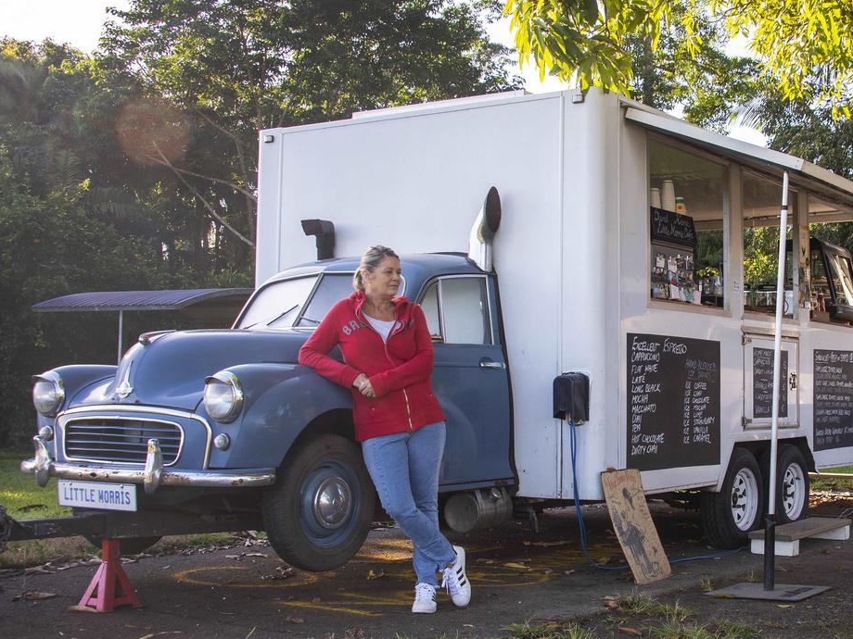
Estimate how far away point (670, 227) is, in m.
7.430
